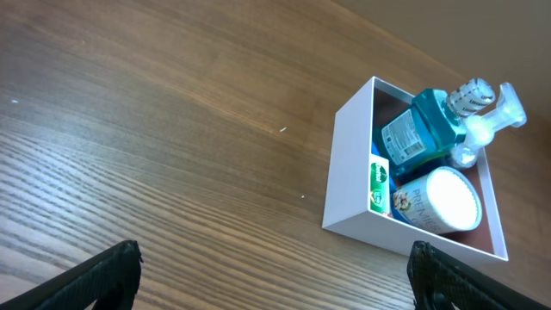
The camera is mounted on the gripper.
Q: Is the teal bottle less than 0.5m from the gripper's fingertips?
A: yes
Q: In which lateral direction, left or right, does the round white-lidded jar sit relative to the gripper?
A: right
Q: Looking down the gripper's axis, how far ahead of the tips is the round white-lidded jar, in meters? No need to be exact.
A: 0.20
